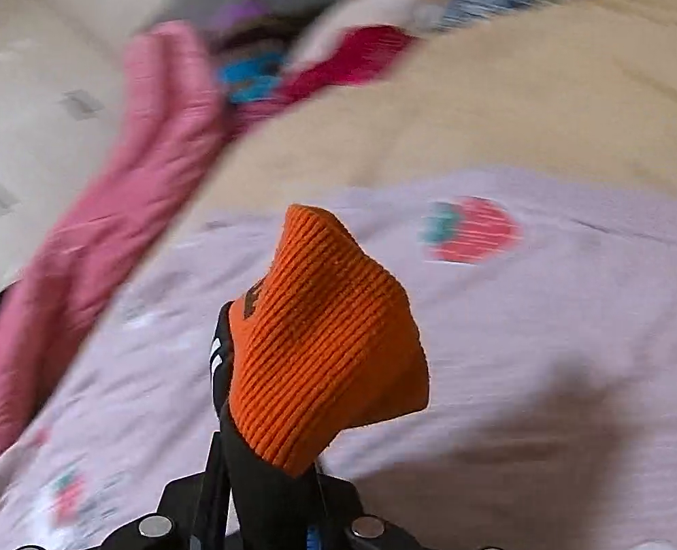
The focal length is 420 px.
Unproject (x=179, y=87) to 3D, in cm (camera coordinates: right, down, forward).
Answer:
(-46.2, -60.6, 114.9)

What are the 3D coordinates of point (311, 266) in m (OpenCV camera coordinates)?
(-0.006, -0.002, 0.091)

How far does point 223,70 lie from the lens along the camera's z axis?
3.566 feet

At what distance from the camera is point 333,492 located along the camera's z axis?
0.084m

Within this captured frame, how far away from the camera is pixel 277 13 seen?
0.992 m

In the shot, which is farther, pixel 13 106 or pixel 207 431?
pixel 13 106

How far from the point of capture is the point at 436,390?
205 millimetres

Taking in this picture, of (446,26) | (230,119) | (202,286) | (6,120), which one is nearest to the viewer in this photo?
(202,286)

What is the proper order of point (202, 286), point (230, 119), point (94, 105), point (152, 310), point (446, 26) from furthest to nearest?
point (94, 105) → point (230, 119) → point (446, 26) → point (152, 310) → point (202, 286)

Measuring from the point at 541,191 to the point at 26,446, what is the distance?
2.806ft

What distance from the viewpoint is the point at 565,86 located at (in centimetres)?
32.4

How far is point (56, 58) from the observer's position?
198.6cm

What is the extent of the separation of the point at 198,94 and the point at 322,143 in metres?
0.687

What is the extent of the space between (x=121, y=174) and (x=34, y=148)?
5.387ft

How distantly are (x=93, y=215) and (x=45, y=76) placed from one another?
195.2 centimetres

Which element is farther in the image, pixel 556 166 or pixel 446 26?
pixel 446 26

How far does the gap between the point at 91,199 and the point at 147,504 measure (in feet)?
3.185

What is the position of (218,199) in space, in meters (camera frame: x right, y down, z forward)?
(-0.229, -0.153, 0.788)

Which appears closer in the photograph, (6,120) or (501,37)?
(501,37)

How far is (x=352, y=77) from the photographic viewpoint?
766mm

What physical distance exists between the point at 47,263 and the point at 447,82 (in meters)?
0.895

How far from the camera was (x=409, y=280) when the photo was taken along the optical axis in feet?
0.884

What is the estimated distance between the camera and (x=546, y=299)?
197mm
